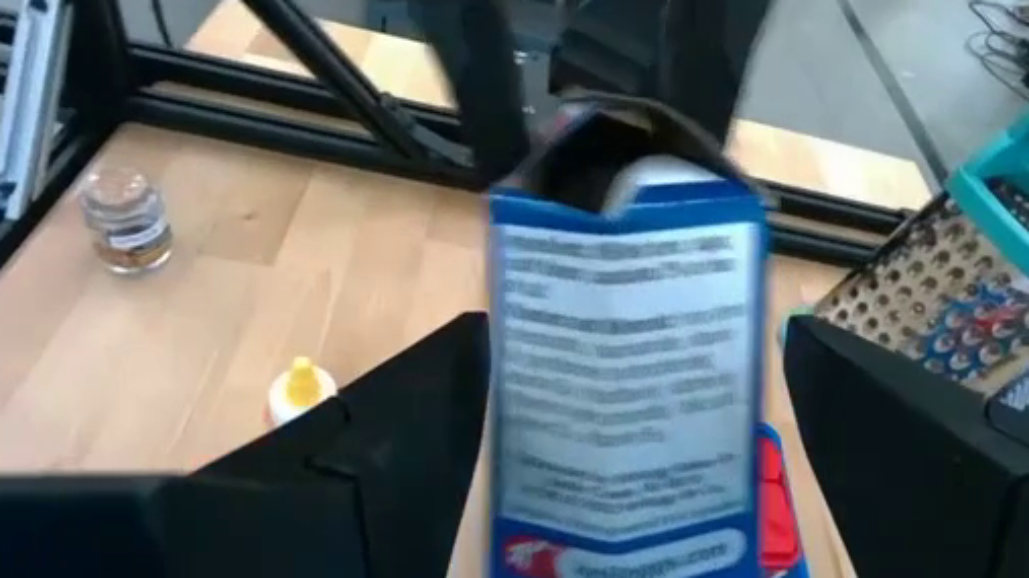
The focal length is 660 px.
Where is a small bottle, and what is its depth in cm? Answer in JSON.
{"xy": [124, 213], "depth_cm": 37.8}
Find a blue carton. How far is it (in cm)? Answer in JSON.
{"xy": [630, 218], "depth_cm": 8.3}
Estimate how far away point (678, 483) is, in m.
0.09
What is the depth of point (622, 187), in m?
0.09
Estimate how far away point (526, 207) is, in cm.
8.5
